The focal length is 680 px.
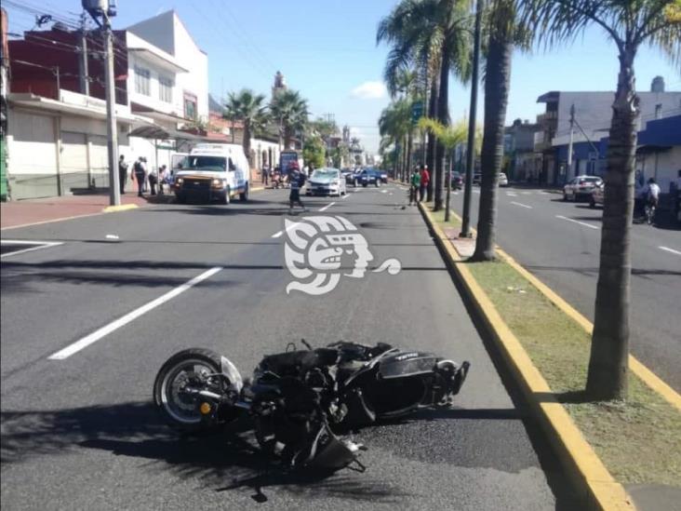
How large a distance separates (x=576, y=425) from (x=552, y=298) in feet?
16.3

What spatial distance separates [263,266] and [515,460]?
27.0 ft

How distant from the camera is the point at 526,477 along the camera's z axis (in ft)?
13.8

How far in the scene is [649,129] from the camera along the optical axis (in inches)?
1628

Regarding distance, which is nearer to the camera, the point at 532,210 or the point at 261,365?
the point at 261,365

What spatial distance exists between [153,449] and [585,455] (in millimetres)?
2749

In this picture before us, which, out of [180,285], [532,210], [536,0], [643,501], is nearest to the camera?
[643,501]

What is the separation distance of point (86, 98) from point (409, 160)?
2054 inches

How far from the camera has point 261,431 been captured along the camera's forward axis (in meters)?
4.26

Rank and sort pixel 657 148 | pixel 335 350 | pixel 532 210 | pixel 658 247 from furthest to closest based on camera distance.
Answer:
pixel 657 148 → pixel 532 210 → pixel 658 247 → pixel 335 350

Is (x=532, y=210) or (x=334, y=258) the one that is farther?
(x=532, y=210)

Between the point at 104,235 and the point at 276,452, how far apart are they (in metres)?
13.3

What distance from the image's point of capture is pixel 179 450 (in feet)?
14.6

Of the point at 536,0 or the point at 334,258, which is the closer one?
the point at 536,0

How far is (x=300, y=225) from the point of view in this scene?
11.5 metres

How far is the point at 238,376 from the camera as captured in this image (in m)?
4.60

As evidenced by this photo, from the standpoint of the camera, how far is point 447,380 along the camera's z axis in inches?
194

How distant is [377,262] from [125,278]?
4969mm

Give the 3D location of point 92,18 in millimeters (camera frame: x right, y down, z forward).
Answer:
(-1149, -1099, 3139)

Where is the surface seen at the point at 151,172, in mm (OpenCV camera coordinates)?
(-9658, -4224, 34562)

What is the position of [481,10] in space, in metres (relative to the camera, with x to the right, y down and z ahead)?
(2.52, -4.37, 12.11)

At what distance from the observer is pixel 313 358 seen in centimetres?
430

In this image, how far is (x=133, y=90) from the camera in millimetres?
38438
